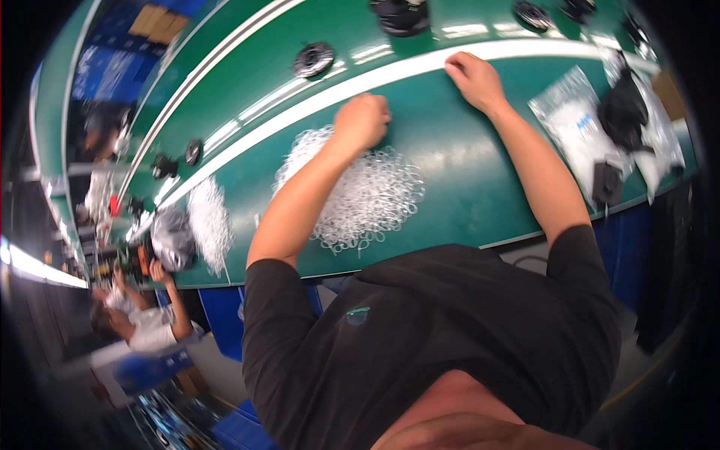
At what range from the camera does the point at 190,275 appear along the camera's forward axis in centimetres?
72.1

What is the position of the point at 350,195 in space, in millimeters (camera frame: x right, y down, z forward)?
(-6, -56, 415)

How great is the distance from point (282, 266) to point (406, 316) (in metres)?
0.19

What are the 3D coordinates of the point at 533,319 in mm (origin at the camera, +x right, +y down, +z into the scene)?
(177, 92, 161)

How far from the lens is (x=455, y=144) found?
1.180 feet

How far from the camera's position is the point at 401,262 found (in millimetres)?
393

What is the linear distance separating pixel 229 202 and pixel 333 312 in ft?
1.56

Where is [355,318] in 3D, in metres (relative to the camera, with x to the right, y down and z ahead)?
(0.001, 0.108, 0.255)

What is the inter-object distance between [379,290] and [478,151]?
0.949 ft

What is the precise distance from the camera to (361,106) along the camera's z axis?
327 mm

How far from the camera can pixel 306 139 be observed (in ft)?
1.48

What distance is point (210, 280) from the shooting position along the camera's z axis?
66.7 cm

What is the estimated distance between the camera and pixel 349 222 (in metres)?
0.43

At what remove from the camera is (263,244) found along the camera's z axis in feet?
1.07

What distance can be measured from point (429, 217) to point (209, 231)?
0.61 meters

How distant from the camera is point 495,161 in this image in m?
0.34
